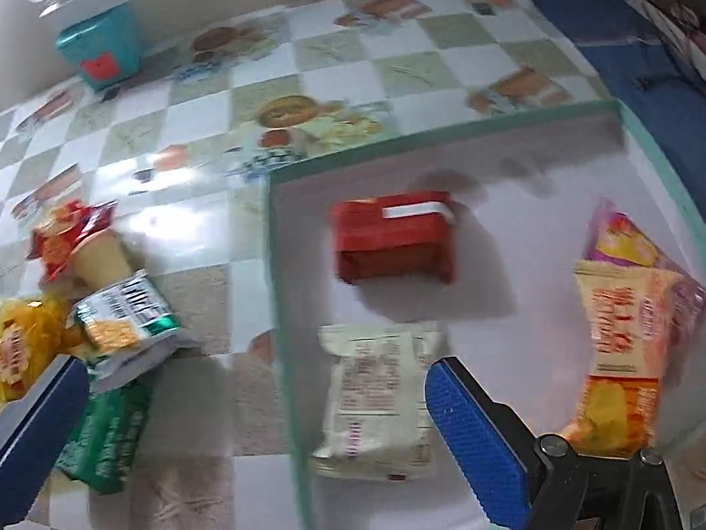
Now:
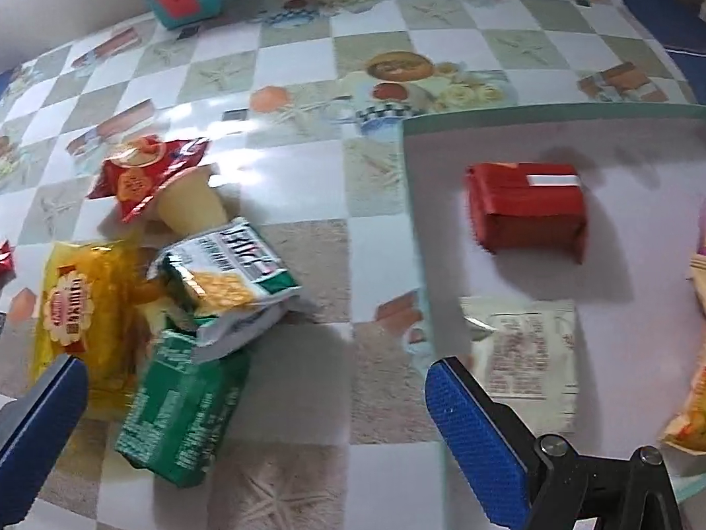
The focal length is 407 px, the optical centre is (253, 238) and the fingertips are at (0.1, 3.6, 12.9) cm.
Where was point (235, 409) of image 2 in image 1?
[143, 428]
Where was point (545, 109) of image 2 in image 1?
[414, 138]
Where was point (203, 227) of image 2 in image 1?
[110, 281]
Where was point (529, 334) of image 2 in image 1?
[380, 356]
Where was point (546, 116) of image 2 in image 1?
[417, 144]
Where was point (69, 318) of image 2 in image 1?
[12, 362]
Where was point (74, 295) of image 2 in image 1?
[15, 343]
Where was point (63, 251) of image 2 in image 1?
[8, 307]
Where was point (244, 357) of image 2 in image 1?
[142, 386]
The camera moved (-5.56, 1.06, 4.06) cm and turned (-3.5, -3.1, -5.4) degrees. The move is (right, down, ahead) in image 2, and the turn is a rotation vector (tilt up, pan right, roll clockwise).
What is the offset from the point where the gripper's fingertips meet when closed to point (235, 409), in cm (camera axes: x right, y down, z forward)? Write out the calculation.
Same point in image 1: (143, 428)
Lens distortion: too large to triangulate
Estimated depth ≈ 19.2 cm
Right of the camera ≈ -0.9 cm
Down from the camera ≈ 8.6 cm
Offset = (right, down, depth) - fingertips = (-0.9, 8.6, 19.2) - (0.1, 3.6, 12.9) = (-1.0, 5.0, 6.3) cm
Would the fingertips close on that exact spot? no
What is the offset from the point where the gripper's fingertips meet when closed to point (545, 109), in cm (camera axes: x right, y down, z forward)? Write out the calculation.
Same point in image 1: (414, 138)
Lens distortion: too large to triangulate
Estimated depth ≈ 19.1 cm
Right of the camera ≈ 17.7 cm
Down from the camera ≈ -7.8 cm
Offset = (right, down, depth) - fingertips = (17.7, -7.8, 19.1) - (0.1, 3.6, 12.9) = (17.6, -11.4, 6.2) cm
Would the fingertips close on that exact spot? no
